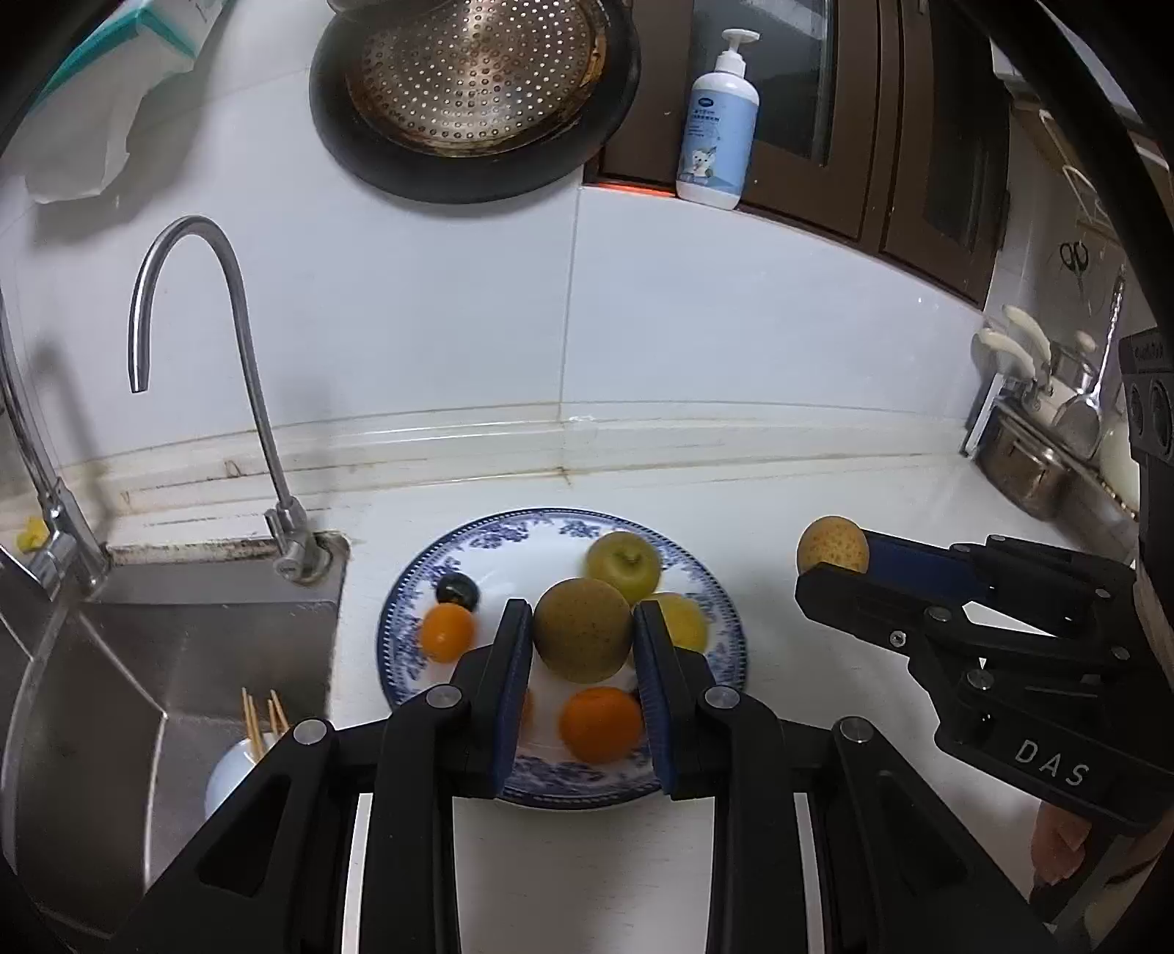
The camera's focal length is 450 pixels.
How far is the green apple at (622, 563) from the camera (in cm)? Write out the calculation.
Actual span ≈ 4.7 cm
Endpoints: (592, 544), (657, 584)
Span in pixels = √((657 - 592)² + (584 - 544)²) = 76 px
Depth = focal length × actual span / span in pixels = 450 × 4.7 / 76 = 27.8 cm
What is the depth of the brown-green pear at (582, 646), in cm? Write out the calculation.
Actual span ≈ 2.9 cm
Endpoints: (582, 577), (582, 685)
Span in pixels = 685 - 577 = 108 px
Depth = focal length × actual span / span in pixels = 450 × 2.9 / 108 = 12.1 cm
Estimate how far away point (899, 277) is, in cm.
38.2
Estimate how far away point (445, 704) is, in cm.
7.7
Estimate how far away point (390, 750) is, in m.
0.064
